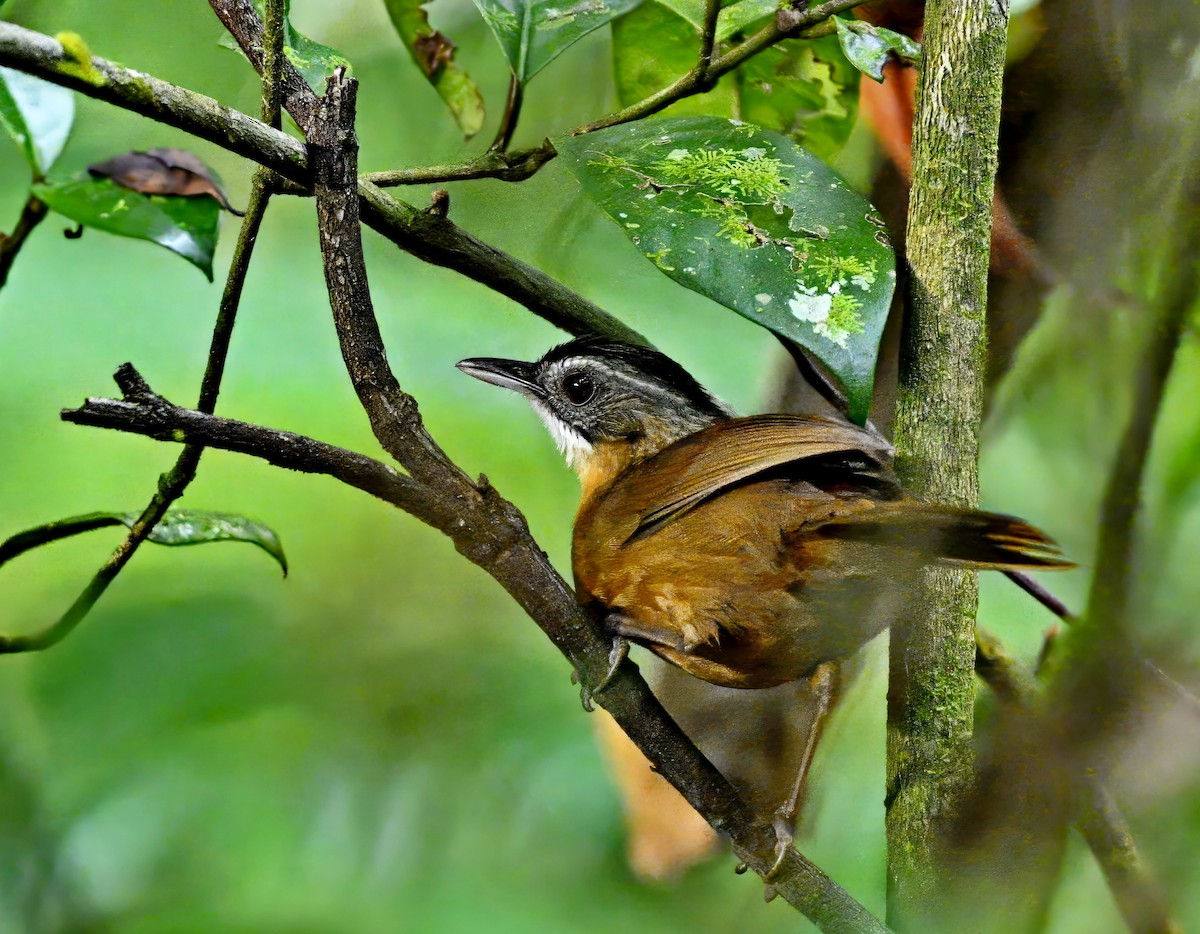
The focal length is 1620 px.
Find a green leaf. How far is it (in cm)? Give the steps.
Pixel: (750, 232)
Edges: (599, 131), (884, 321)
Apparent size = sqrt((884 - 599)^2 + (321 - 131)^2) = 343 px
Physical size ≈ 7.3 cm
Depth = focal length * physical size / apparent size = 1620 * 7.3 / 343 = 34.5 cm
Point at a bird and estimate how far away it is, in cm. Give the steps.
Pixel: (740, 524)
Edges: (457, 365), (1067, 567)
Apparent size = sqrt((1067 - 457)^2 + (567 - 365)^2) = 643 px
Physical size ≈ 14.4 cm
Depth = focal length * physical size / apparent size = 1620 * 14.4 / 643 = 36.3 cm
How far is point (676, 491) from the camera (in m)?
0.371
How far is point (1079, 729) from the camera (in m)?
0.311
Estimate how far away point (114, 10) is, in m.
0.443
